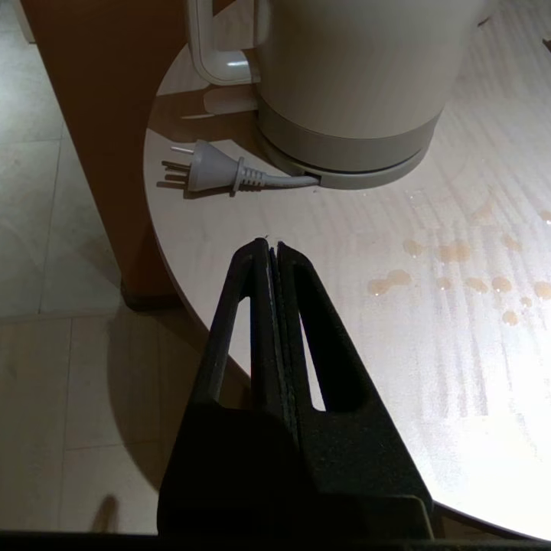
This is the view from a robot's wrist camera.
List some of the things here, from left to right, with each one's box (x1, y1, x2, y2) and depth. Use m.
beige electric kettle: [186, 0, 495, 188]; 0.310 m
gray kettle base: [255, 129, 429, 190]; 0.377 m

